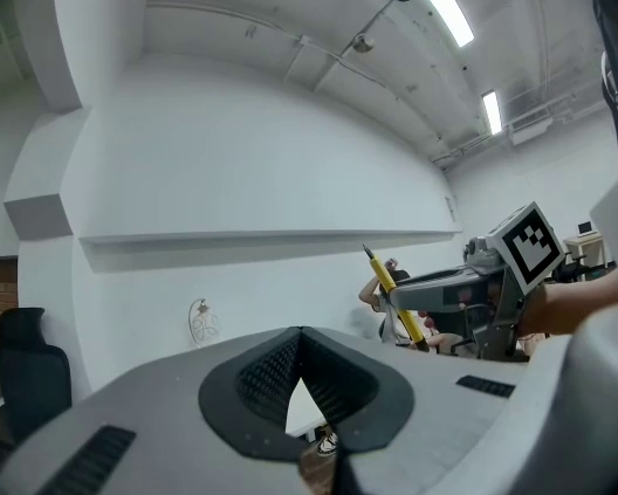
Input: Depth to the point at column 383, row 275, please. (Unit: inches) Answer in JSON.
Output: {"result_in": 8.2}
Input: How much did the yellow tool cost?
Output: Can't tell from the photo.
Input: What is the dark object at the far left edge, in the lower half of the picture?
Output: A black office chair.
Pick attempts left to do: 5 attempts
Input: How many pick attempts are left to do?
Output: There are 5 attempts left to do.
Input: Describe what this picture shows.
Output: A wide-angle view from a gripper shows a white-walled room with another gripper holding a yellow pen-like tool on the right, a person seated behind it, and a dark chair on the left.
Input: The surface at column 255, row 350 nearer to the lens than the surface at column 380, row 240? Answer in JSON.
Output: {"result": true}
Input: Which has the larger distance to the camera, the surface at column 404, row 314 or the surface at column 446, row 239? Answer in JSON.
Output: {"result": "surface at column 446, row 239"}
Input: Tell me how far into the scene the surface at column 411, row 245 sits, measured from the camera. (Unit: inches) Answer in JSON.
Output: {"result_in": 75.4}
